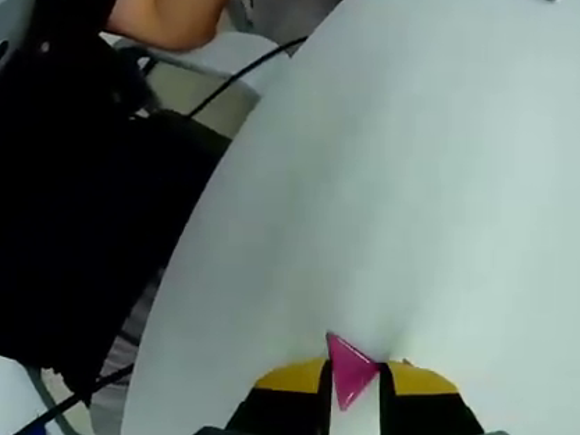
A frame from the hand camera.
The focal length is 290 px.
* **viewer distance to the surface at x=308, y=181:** 14.0 cm
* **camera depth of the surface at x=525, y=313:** 10.4 cm
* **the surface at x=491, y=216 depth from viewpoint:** 11.8 cm
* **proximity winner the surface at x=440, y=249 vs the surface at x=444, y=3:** the surface at x=440, y=249
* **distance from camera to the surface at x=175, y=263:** 14.7 cm
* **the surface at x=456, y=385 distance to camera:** 10.6 cm
